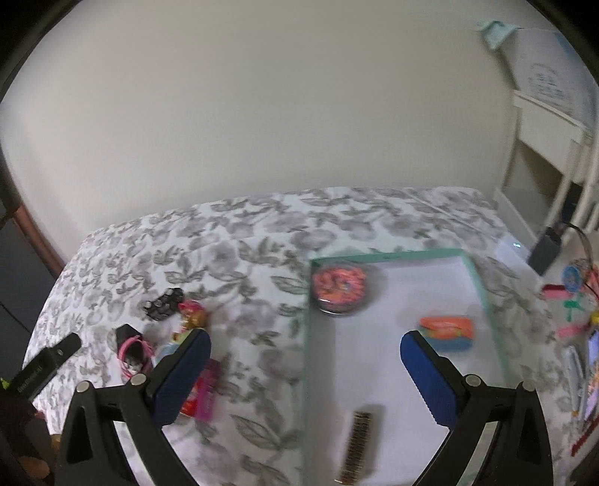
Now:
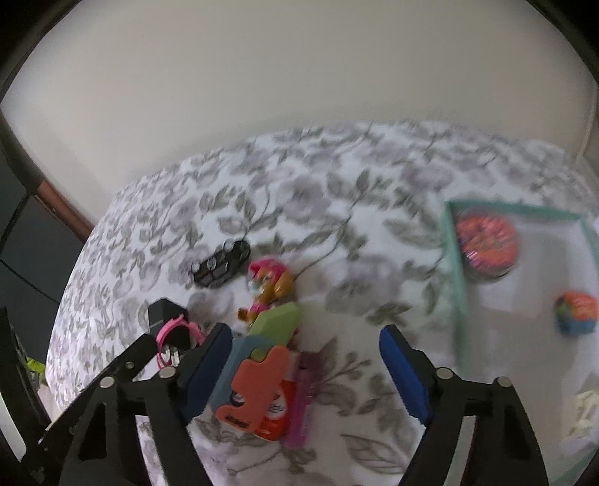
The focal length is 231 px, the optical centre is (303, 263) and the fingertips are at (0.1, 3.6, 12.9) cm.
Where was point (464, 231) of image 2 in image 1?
[319, 281]
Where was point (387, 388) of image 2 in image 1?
[260, 385]
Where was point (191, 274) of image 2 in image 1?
[145, 310]
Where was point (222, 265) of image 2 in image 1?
[165, 304]
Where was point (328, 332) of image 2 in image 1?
[226, 348]
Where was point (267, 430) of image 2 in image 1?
[185, 407]
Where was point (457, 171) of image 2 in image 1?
[342, 230]
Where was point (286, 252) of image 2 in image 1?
[207, 297]
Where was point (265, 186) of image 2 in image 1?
[199, 249]
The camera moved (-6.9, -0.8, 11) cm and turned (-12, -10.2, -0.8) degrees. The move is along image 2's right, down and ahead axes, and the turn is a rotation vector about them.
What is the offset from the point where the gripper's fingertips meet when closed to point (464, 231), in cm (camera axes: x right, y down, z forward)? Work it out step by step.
Same point in image 1: (319, 281)
Lens distortion: too large to triangulate
Depth by eye ≈ 16.0 cm
Right of the camera ≈ 13.7 cm
Down from the camera ≈ -2.7 cm
Offset = (right, down, depth) - fingertips = (13.7, -2.7, 16.0) - (0.1, 3.6, 12.9) = (13.6, -6.3, 3.1) cm
Would the fingertips close on that exact spot? no
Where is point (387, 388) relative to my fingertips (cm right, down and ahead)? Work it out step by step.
Same point in image 1: (260, 385)
Lens distortion: too large to triangulate
Depth by eye ≈ 14.6 cm
Right of the camera ≈ 6.3 cm
Down from the camera ≈ 9.4 cm
Offset = (right, down, depth) - fingertips = (6.3, 9.4, 14.6) - (0.1, 3.6, 12.9) = (6.2, 5.8, 1.7) cm
Would the fingertips close on that exact spot? no
